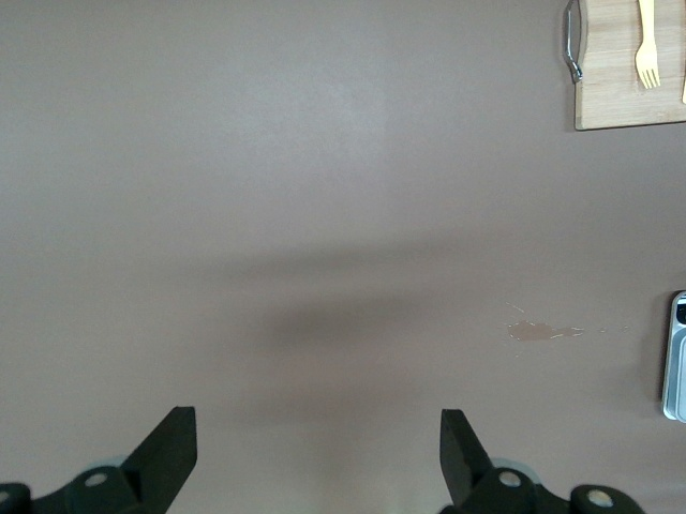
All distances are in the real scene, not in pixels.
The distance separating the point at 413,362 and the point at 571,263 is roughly 266 millimeters.
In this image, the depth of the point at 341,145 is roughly 539 millimeters.
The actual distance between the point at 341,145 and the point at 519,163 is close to 239 millimeters.
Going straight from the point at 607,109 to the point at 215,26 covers 508 millimeters.
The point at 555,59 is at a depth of 526 millimeters.
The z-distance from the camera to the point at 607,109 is 536 millimeters.
